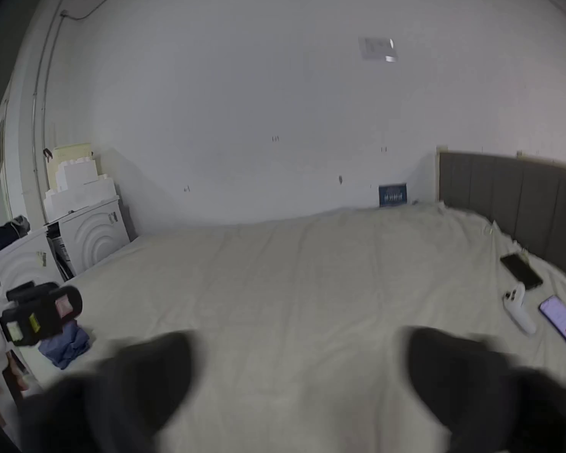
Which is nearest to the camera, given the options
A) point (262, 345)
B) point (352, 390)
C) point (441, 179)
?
point (352, 390)

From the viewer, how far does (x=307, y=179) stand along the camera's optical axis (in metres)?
1.220

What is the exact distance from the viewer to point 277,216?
1.315 metres

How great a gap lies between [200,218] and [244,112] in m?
0.730

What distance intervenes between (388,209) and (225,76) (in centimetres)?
122.6

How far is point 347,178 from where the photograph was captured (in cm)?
118.2

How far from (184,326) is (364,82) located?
1368mm

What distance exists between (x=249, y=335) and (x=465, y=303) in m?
0.484

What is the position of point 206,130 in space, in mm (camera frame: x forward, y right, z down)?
(1212, -482, -589)

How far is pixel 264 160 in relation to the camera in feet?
4.007

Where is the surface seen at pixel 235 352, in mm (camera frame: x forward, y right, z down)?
(387, -101, 253)

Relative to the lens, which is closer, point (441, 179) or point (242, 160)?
point (441, 179)

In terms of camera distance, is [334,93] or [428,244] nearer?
[428,244]

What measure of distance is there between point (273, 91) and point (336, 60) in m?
0.413

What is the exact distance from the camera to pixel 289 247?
81.8cm

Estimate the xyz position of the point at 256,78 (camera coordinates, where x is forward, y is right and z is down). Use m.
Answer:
(1.071, -0.171, -0.857)

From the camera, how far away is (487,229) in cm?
54.7

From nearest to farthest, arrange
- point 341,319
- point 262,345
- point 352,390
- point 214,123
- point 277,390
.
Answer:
point 352,390 < point 277,390 < point 262,345 < point 341,319 < point 214,123

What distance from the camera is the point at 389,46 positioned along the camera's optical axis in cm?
87.6

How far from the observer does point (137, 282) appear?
712 millimetres

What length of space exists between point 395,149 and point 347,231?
63.8cm

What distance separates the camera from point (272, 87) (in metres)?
1.078

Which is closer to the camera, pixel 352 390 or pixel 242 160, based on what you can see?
pixel 352 390
